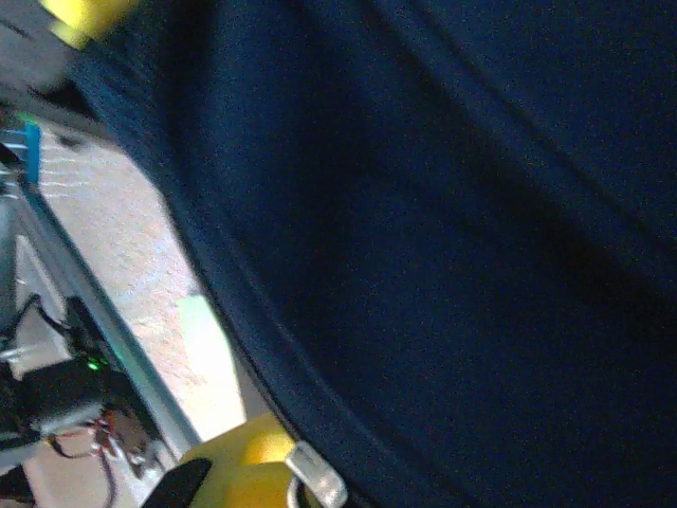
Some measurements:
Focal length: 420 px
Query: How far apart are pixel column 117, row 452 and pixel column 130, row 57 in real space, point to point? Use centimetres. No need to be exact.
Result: In the real scene, pixel column 117, row 452 and pixel column 130, row 57 are separated by 45 centimetres, point to point.
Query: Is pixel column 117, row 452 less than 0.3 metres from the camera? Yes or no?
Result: No
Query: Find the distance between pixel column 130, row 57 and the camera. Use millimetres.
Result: Pixel column 130, row 57 is at a depth of 91 millimetres.
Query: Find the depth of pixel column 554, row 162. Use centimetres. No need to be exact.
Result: Measured from the camera, pixel column 554, row 162 is 11 centimetres away.
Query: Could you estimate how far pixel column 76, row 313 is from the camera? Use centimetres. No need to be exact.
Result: Measured from the camera, pixel column 76, row 313 is 43 centimetres away.
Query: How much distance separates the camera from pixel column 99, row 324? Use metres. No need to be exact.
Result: Seen from the camera, pixel column 99, row 324 lies at a depth of 0.42 metres.
